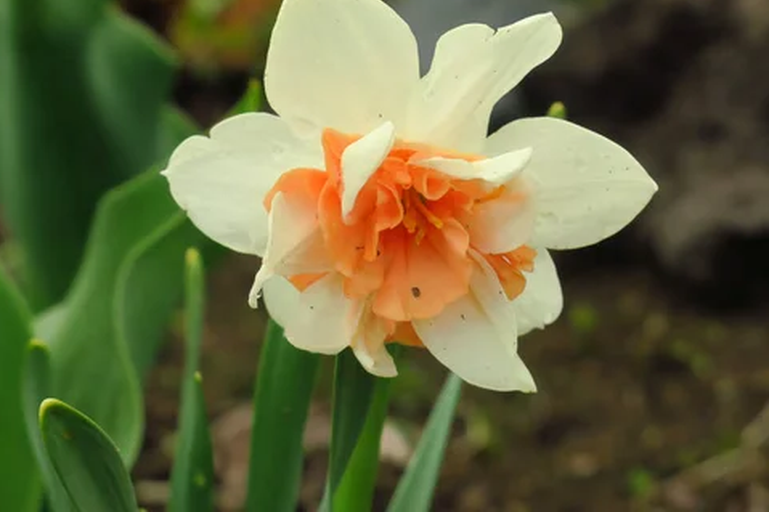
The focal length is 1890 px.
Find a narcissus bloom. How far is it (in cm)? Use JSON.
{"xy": [402, 186], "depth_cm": 31.9}
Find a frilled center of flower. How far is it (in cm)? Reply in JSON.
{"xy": [400, 233], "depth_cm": 32.5}
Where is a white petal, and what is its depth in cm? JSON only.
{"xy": [577, 180], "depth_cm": 33.8}
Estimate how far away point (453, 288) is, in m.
0.324
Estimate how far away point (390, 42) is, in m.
0.333
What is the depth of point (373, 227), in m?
0.319
